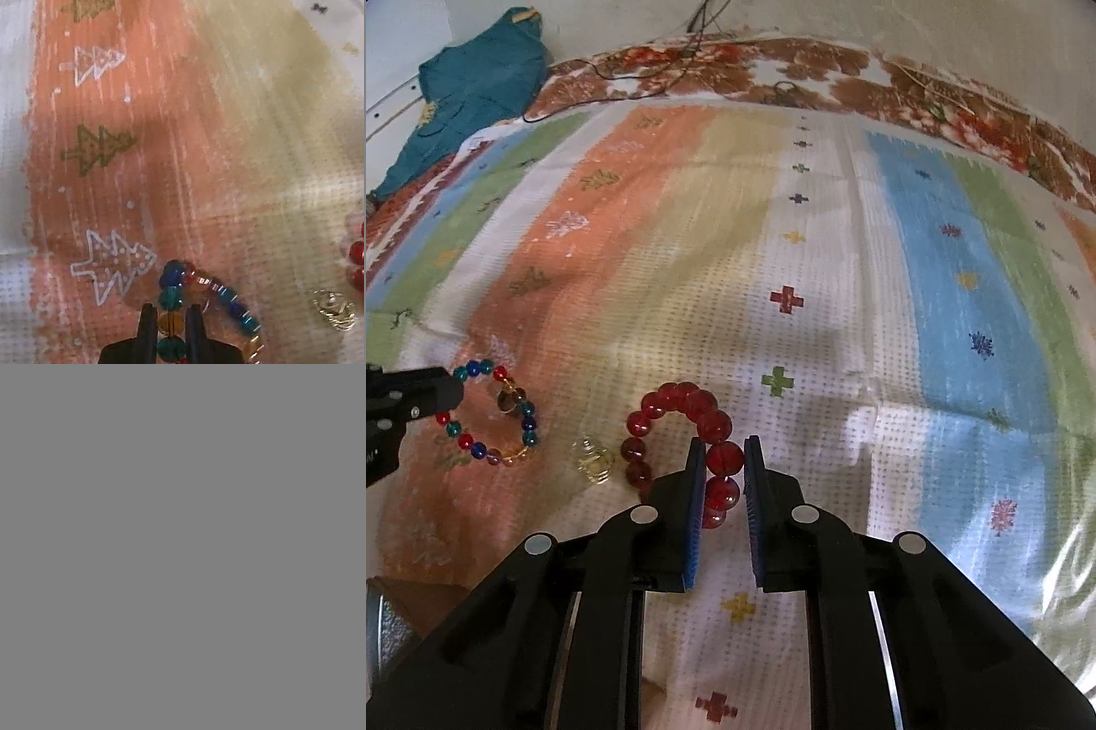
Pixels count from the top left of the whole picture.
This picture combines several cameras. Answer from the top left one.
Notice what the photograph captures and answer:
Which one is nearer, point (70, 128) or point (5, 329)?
point (5, 329)

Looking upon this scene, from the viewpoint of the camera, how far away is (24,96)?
0.209m

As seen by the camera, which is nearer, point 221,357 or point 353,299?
point 221,357

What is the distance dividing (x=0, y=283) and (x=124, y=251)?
0.066 m

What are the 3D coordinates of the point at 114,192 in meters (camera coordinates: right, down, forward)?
(-0.035, 0.005, 0.184)

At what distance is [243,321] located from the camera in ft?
0.514

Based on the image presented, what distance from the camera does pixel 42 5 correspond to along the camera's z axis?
9.99 inches

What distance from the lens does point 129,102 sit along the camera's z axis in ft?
0.694

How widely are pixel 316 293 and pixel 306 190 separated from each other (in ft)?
0.183

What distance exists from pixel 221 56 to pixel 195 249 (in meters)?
0.136

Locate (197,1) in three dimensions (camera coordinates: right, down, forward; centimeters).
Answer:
(1.3, -14.8, 26.3)

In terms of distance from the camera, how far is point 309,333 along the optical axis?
0.510ft

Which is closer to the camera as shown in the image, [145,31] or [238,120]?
[238,120]

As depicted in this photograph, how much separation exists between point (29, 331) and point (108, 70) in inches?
6.45

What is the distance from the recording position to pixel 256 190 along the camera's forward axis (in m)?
0.187

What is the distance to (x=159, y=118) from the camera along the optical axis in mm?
206

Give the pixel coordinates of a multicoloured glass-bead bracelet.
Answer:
(211,311)

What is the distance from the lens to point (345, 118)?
211 millimetres

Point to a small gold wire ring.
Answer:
(335, 309)
